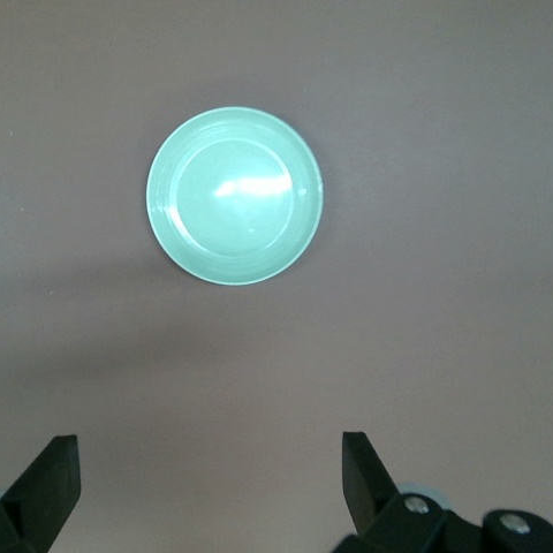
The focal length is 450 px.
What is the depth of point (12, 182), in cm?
52.0
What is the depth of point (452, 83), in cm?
50.5
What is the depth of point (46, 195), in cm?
52.2
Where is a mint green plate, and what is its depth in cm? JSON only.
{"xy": [233, 195], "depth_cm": 51.8}
